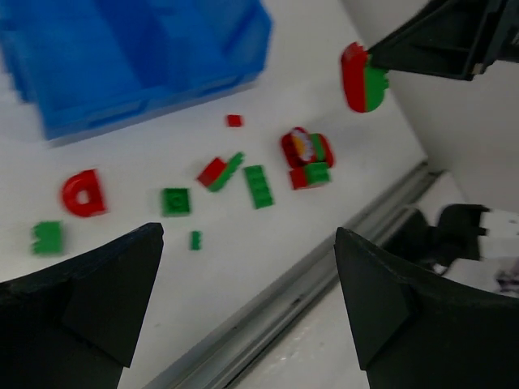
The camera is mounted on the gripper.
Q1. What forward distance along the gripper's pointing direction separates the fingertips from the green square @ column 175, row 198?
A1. 0.161 meters.

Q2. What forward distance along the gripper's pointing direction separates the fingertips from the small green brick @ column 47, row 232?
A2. 0.079 meters.

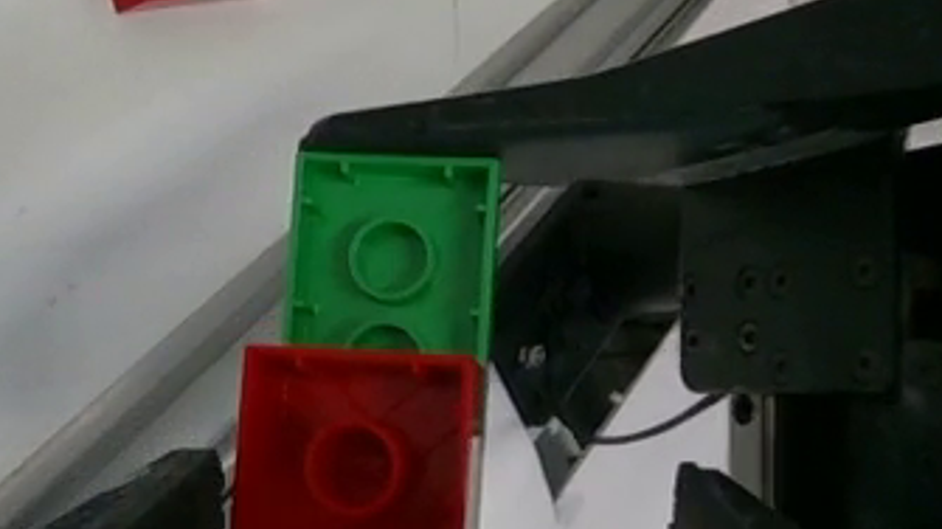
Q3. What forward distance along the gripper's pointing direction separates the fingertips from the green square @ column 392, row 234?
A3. 0.042 meters.

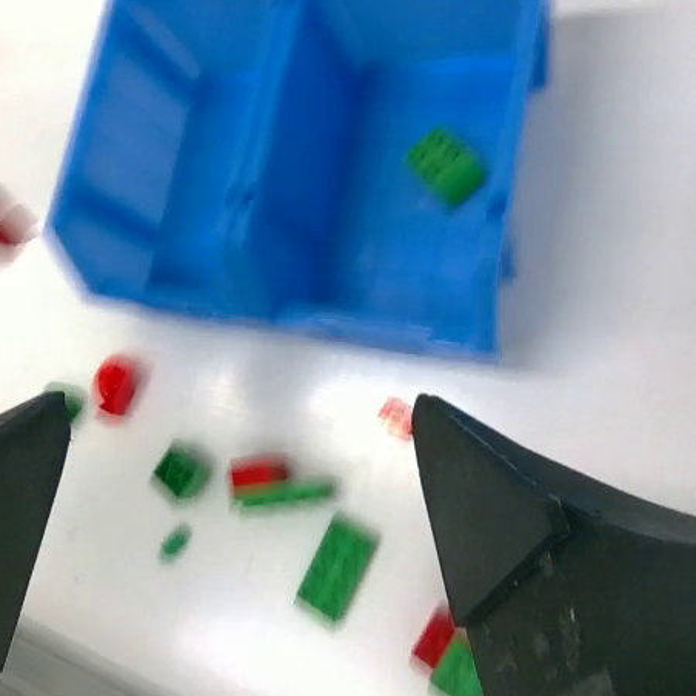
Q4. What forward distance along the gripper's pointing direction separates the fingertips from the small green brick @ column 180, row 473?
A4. 0.126 meters.

